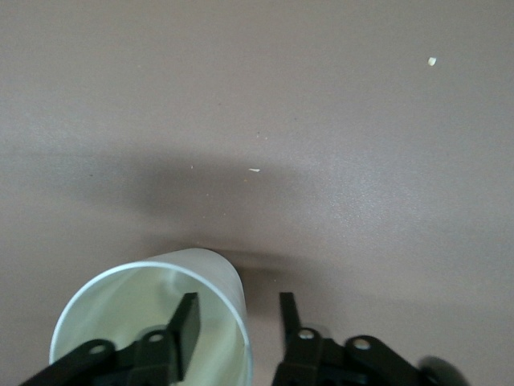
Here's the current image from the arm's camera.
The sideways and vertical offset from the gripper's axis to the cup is 57 millimetres left and 3 millimetres up.
